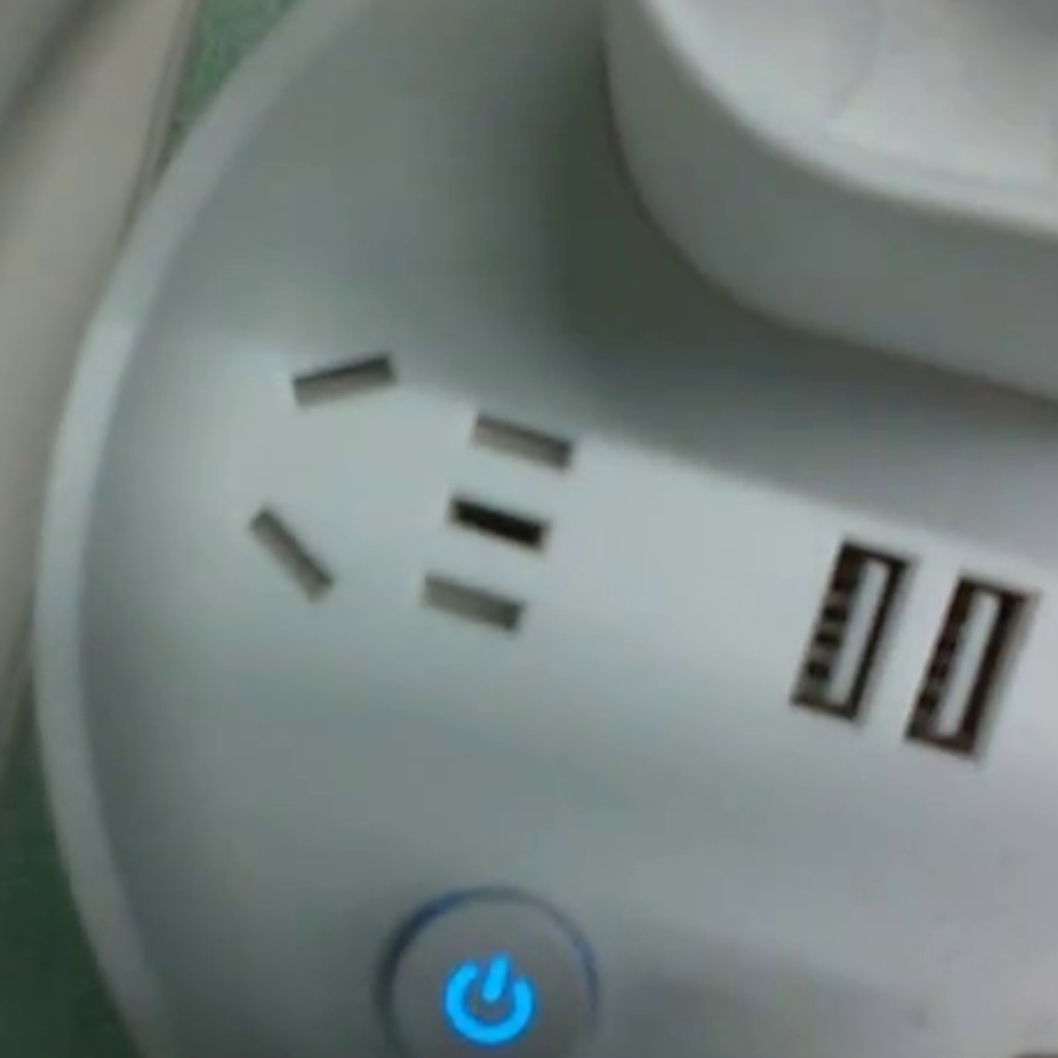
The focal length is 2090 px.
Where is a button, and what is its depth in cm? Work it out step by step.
Position in the image: (490, 982)
Edge pixels: (386, 1004), (594, 974)
Size in the image = √((594 - 386)² + (1004 - 974)²) = 210 px
Real size ≈ 1.6 cm
Distance = focal length × real size / size in the image = 2090 × 1.6 / 210 = 15.9 cm
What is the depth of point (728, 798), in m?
0.15
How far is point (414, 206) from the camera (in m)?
0.15
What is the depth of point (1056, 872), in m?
0.15
